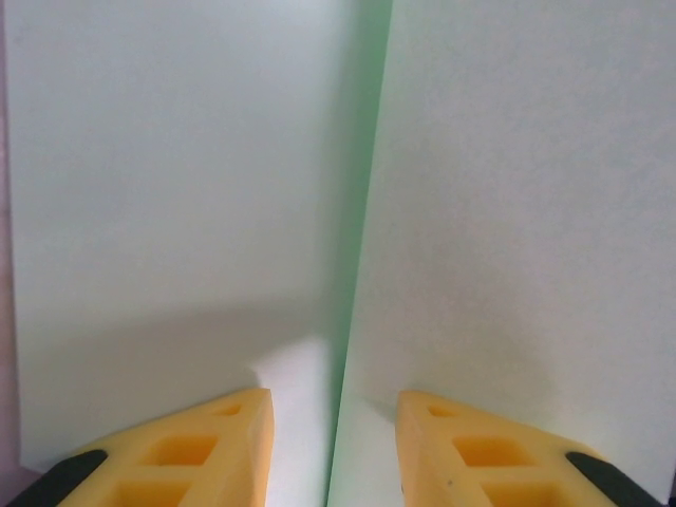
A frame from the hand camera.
1. Does the direction the gripper faces take it within 1 in of the paper near x=507, y=211? True or false?
False
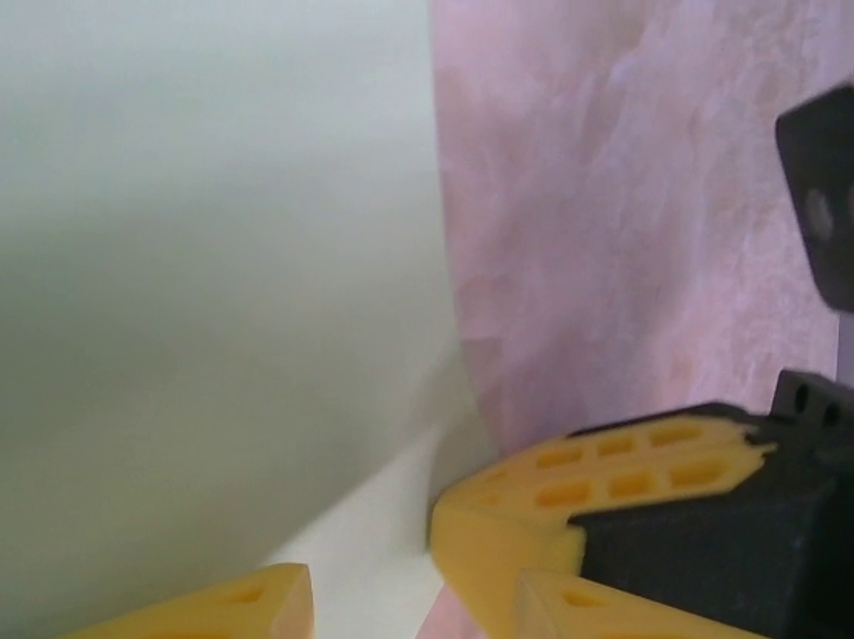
2. Does the direction the gripper faces take it within 0.9 in of the paper near x=173, y=276? True or false?
False
